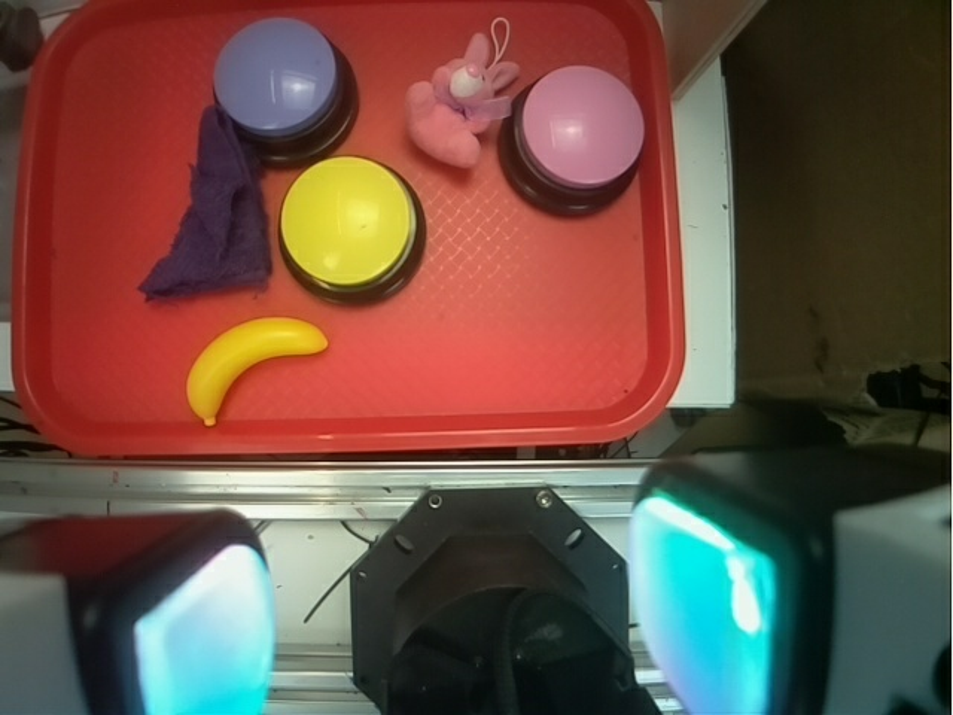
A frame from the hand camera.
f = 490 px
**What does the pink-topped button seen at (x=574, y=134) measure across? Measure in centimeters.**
Around 7.2 centimeters, I'd say.

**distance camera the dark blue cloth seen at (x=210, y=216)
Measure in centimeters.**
Around 26.9 centimeters.

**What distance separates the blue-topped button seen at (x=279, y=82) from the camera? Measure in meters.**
0.265 meters or so.

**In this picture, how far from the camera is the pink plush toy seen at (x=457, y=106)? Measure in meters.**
I'd estimate 0.280 meters.

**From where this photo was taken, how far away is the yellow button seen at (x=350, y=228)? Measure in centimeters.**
Around 26.4 centimeters.

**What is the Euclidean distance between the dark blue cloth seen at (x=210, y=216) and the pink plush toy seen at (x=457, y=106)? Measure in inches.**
Close to 6.1 inches.

